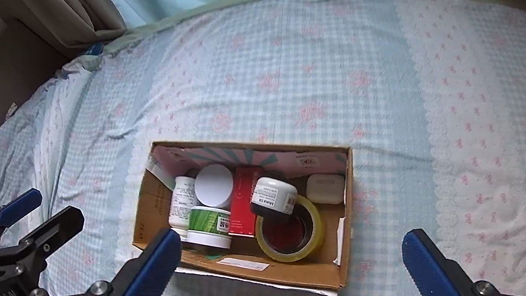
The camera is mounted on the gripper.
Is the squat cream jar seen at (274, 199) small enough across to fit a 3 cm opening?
Nope

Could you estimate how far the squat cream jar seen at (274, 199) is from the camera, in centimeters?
31.4 cm

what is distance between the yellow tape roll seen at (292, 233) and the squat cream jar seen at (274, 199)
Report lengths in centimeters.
6.3 cm

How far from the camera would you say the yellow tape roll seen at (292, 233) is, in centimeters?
34.3 cm

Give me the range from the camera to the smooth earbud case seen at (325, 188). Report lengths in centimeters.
37.2 cm

